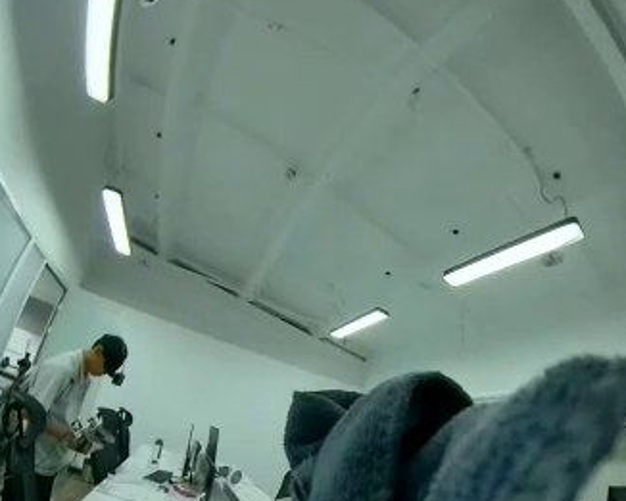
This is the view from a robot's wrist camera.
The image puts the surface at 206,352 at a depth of 4.29 m.
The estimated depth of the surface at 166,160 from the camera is 3.26 m.
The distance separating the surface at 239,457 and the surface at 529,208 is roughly 4.83 m.
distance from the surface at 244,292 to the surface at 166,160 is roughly 2.41 m
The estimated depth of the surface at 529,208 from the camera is 2.23 m.
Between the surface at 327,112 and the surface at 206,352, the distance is 3.69 m.
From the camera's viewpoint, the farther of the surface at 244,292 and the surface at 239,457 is the surface at 244,292.
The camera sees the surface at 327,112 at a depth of 2.34 m.
